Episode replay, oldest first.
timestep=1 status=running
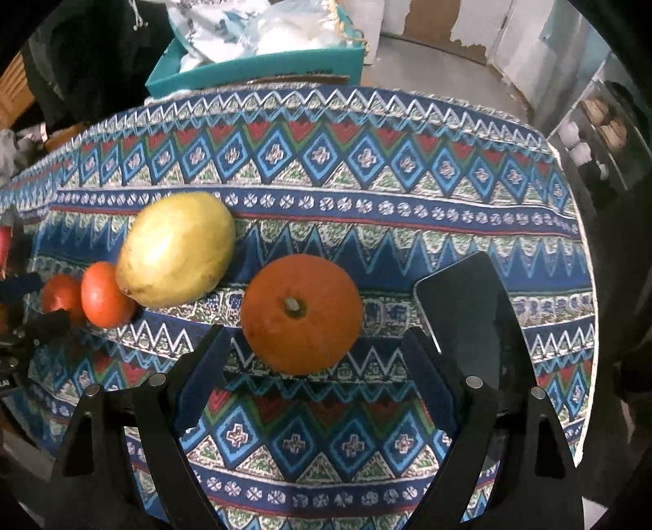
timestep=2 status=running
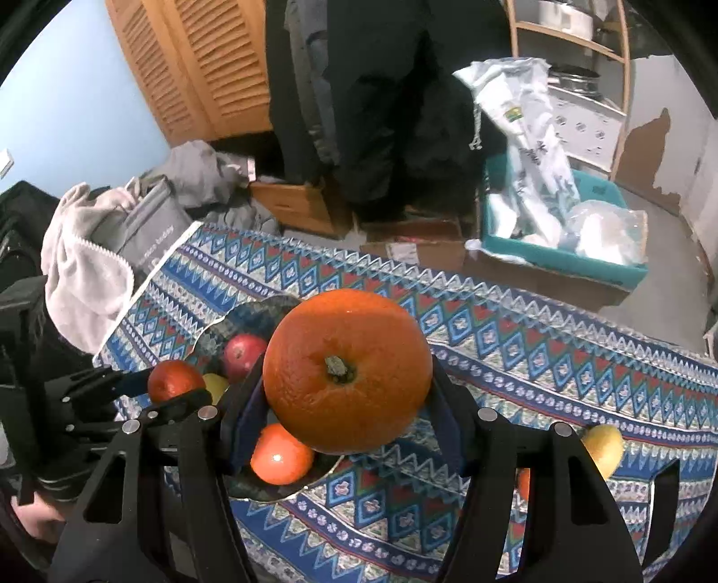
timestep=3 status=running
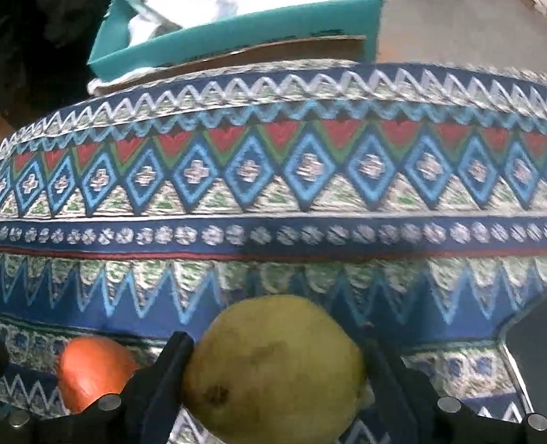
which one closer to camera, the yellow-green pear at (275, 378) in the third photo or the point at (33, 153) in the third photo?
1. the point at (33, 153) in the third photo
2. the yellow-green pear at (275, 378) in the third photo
2.

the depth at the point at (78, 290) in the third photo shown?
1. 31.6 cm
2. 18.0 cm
2.

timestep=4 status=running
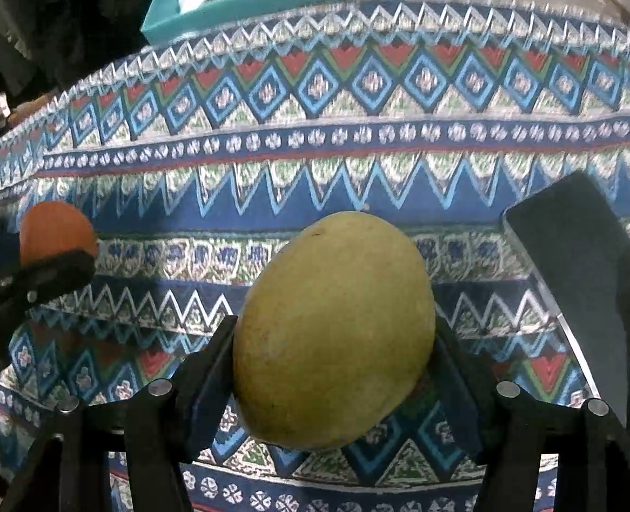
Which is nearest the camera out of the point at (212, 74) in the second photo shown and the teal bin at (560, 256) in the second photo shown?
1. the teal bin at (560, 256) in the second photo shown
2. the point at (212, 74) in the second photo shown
1.

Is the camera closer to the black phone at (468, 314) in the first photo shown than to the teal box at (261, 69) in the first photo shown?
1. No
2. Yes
2.

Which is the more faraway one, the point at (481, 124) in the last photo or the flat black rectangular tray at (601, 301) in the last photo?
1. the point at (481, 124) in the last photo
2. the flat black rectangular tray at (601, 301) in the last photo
1.

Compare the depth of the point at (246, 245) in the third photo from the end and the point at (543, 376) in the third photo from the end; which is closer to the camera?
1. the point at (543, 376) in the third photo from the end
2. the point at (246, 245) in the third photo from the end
1.

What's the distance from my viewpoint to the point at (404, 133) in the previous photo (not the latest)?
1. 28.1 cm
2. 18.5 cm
2.

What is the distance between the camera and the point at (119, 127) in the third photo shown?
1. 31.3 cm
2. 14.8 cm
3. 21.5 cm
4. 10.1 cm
3.

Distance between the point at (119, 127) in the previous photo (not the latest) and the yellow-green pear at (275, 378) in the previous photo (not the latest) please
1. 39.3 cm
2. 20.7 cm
2.

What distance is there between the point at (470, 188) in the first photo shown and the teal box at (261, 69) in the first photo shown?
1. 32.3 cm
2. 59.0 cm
1.

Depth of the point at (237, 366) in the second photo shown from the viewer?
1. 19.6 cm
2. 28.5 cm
2.

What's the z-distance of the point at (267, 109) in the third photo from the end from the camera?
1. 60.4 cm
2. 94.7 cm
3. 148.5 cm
1.

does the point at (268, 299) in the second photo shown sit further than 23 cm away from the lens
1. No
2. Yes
2.

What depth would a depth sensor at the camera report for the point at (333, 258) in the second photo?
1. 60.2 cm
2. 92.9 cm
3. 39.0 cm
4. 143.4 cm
3.

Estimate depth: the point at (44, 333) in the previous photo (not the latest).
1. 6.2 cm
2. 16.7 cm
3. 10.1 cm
2.

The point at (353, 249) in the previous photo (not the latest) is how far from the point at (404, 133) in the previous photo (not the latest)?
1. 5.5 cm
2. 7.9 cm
2.

